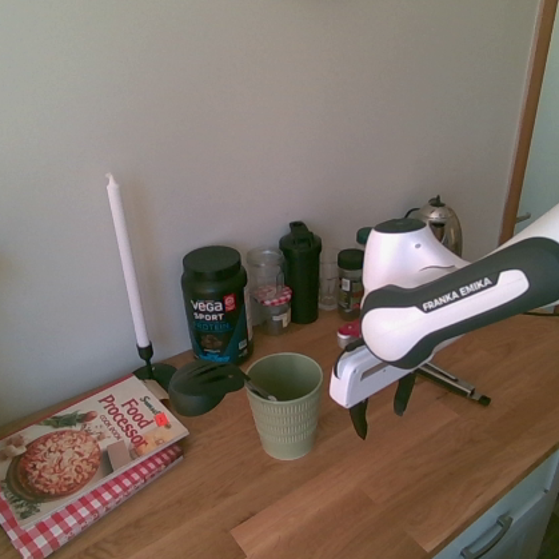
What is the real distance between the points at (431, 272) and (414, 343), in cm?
10.8
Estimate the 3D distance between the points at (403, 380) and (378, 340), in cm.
27.2
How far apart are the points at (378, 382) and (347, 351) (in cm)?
8.9
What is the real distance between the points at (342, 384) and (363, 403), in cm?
7.1
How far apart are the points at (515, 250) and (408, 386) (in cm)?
41.5
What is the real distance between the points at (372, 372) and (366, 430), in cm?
11.8
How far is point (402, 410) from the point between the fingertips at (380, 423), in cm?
4.3
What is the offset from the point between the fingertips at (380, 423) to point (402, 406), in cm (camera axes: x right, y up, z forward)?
3.6, 2.7, 0.6
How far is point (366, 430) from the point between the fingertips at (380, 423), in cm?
5.0
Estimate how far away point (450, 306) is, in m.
0.530
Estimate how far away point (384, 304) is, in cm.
58.6
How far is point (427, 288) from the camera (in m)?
0.548
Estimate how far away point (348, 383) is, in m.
0.730
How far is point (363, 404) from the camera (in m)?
0.787
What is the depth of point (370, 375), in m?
0.754
